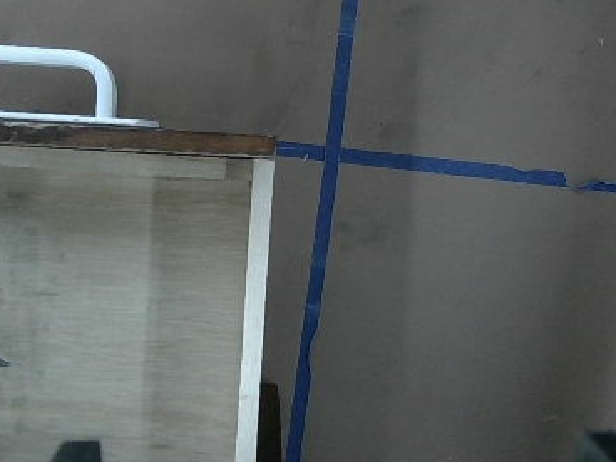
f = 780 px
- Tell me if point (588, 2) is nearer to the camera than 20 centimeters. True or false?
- False.
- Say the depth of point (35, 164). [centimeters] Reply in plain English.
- Point (35, 164) is at a depth of 34.2 centimeters.
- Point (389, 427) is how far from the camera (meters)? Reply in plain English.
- Point (389, 427) lies at roughly 0.538 meters from the camera.
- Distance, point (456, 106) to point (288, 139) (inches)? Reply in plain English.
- As the crow flies, point (456, 106) to point (288, 139) is 4.3 inches.
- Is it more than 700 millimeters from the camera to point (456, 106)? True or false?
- False.
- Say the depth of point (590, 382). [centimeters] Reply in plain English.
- Looking through the camera, point (590, 382) is about 53.7 centimeters away.
